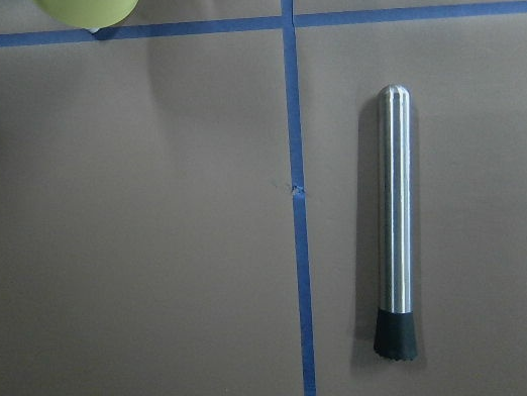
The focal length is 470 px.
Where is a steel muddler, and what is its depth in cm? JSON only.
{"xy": [393, 213], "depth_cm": 36.5}
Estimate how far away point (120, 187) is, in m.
0.373
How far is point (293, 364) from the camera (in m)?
0.379
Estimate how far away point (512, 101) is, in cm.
36.9
